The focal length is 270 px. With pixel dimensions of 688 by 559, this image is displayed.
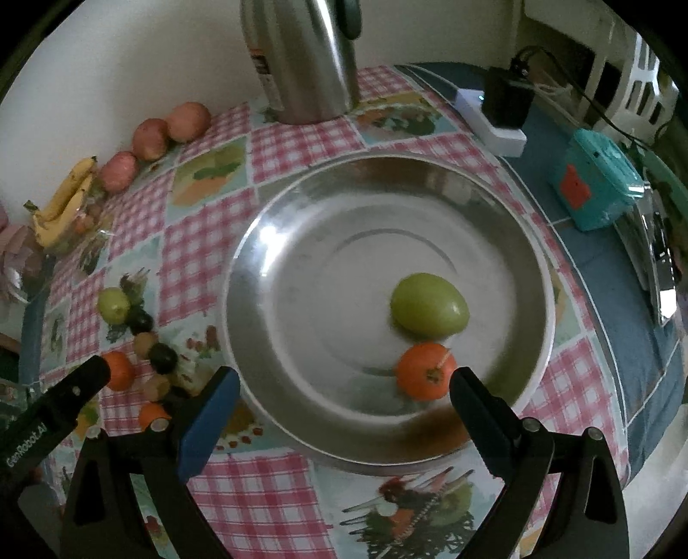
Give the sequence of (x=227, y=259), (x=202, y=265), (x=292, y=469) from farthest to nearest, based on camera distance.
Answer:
(x=202, y=265) > (x=227, y=259) > (x=292, y=469)

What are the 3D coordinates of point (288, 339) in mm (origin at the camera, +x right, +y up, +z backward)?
(-38, -32, -183)

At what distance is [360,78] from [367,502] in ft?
1.692

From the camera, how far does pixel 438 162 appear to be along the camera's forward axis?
0.608 feet

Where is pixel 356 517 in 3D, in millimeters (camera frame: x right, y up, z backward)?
(9, -147, -129)

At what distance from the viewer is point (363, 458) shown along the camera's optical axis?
4.91 inches

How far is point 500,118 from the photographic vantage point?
190 millimetres

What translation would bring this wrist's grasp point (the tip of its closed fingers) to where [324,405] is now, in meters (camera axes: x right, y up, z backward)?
(-0.013, -0.035, -0.033)

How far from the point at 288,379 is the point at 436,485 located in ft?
0.409

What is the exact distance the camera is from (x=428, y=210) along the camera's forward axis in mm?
202

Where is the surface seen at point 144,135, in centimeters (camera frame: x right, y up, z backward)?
(-32.0, 25.9, -27.5)

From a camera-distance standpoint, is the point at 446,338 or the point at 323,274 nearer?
the point at 446,338

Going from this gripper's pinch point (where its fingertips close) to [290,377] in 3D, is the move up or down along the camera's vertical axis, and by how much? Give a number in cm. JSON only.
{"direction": "down", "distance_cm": 1.9}

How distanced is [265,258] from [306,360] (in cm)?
8.4

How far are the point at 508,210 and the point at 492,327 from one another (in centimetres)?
8.7

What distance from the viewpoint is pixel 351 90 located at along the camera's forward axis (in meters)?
0.256

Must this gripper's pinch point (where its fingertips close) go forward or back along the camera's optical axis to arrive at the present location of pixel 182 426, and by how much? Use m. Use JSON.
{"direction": "back", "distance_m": 0.065}

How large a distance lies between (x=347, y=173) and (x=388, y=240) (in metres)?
0.066

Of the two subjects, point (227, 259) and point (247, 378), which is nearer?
point (247, 378)

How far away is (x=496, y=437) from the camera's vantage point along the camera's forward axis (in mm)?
65

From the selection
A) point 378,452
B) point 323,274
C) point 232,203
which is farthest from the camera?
point 232,203

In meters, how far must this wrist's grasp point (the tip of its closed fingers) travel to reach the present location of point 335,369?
0.045

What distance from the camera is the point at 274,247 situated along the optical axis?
0.202 m

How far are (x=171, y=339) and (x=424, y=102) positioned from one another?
39.9 centimetres

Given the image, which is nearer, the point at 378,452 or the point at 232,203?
the point at 378,452

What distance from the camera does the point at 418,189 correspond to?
20.2cm

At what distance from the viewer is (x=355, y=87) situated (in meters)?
0.261
